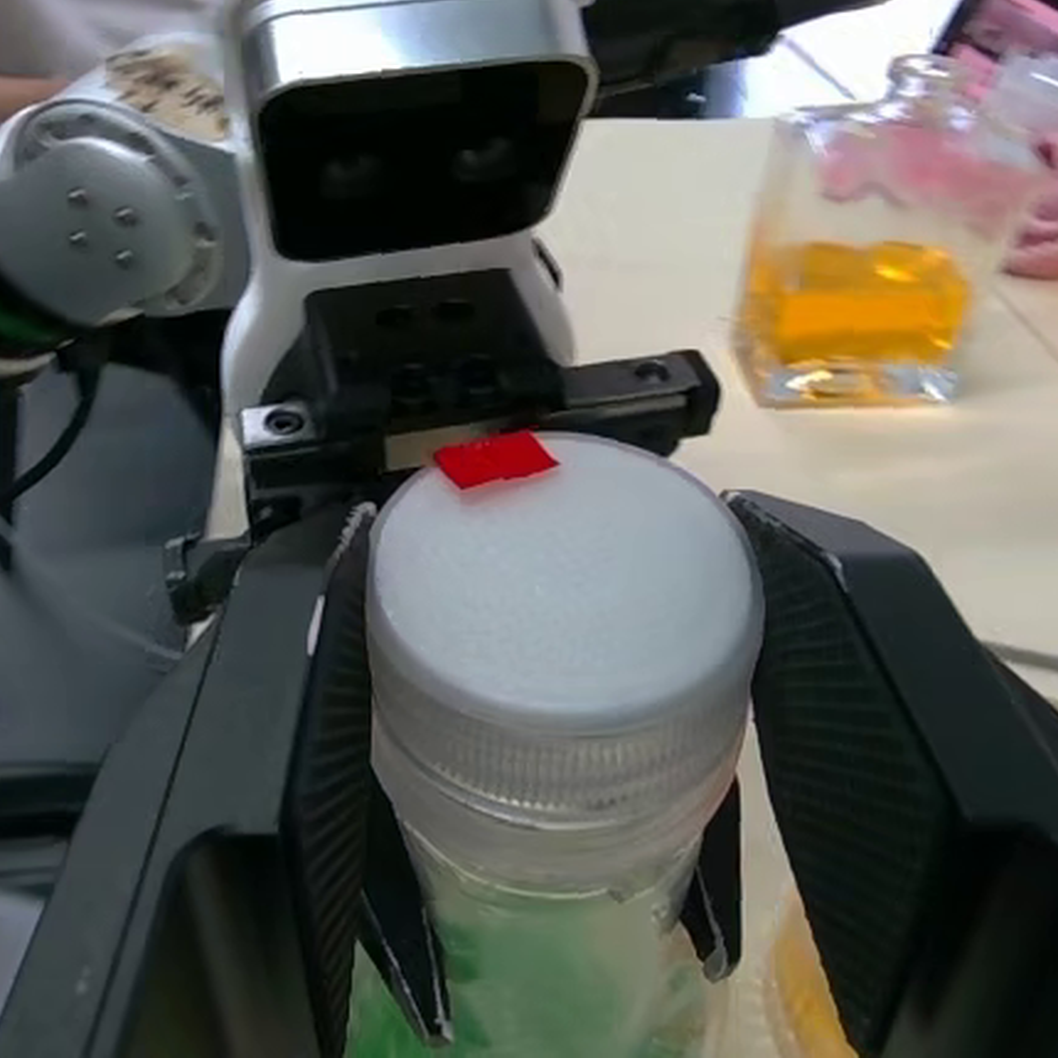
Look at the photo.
> Work out how long the juice bottle at [894, 198] is. Answer in millimetres.
142
> Looking at the picture, what's the actual width of the white cap at [567, 613]? Answer in millimetres.
33
> How broad is the juice bottle at [894, 198]? Answer in millimetres.
98
> Q: distance between the juice bottle at [894, 198] and the white cap at [567, 613]? Answer in millimetres.
355
> I'd like to know which is nearer the camera: the white cap at [567, 613] or the juice bottle at [894, 198].
white cap
